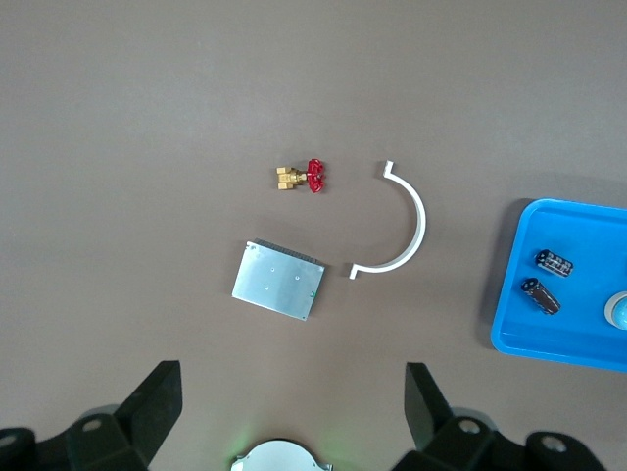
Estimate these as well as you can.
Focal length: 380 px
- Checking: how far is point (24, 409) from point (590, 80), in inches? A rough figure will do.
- 45 inches.
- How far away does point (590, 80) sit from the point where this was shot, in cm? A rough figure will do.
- 57 centimetres.
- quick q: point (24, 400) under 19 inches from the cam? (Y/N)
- N.
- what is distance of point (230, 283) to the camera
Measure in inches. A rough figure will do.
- 26 inches.
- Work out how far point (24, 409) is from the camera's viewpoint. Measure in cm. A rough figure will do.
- 73 centimetres.
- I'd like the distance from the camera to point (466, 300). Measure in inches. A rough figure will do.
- 25 inches.
